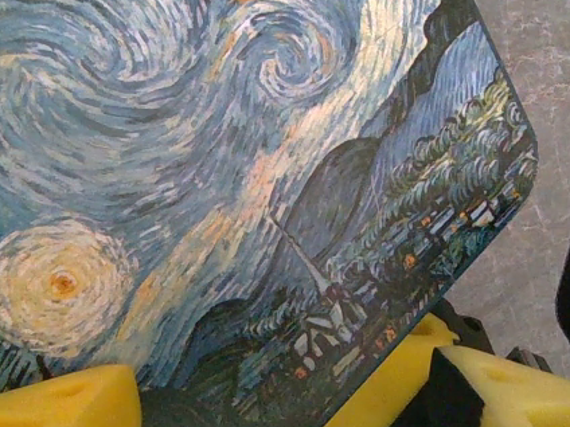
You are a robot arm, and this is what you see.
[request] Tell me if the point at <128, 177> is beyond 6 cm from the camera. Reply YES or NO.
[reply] YES
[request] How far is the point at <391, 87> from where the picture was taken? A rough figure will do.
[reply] About 12 cm
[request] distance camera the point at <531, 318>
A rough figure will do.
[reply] About 26 cm
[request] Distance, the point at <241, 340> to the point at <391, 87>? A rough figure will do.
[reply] About 6 cm
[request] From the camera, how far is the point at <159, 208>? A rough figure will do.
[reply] About 10 cm
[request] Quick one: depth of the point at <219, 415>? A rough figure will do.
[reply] About 11 cm
